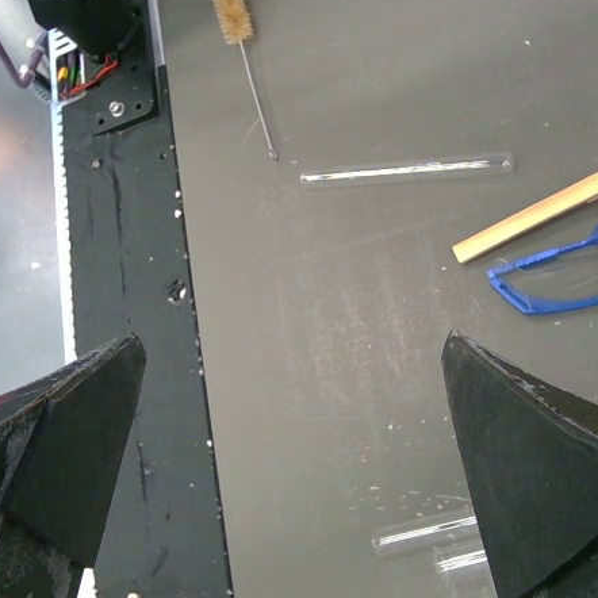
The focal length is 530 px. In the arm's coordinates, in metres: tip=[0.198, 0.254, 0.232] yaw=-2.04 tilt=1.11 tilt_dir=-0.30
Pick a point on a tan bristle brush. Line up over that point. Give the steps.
Tan bristle brush: at (234, 22)
Spot straight below the gripper: (401, 375)
Gap right in the picture ≈ -0.125 m
Gap up in the picture ≈ 0.289 m
Picture right, in the arm's axes = (cos(yaw), sin(yaw)) = (cos(-2.04), sin(-2.04)) = (-0.452, -0.892)
Picture up, in the arm's axes = (-sin(yaw), cos(yaw)) = (0.892, -0.452)
Move = gap right * picture right + gap up * picture up = -0.125 * (-0.452, -0.892) + 0.289 * (0.892, -0.452) = (0.314, -0.019) m
Target = tip + move = (0.198, 0.254) + (0.314, -0.019) = (0.512, 0.235) m
Length of the move = sqrt(0.314^2 + (-0.019)^2) = 0.315 m
Already lined up (within 0.02 m)? 0.315 >= 0.02, so no
